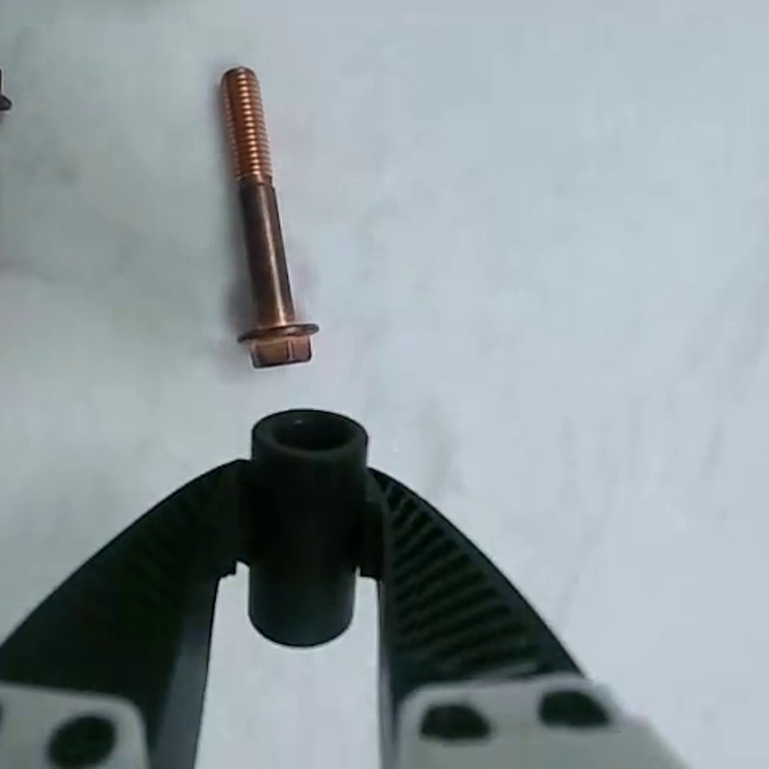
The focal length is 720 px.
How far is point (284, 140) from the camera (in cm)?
18.8
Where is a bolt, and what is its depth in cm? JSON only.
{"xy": [261, 223], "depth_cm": 18.1}
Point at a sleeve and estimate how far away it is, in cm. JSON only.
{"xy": [308, 537], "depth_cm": 12.6}
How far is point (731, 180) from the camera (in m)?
0.198
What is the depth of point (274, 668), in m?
0.198
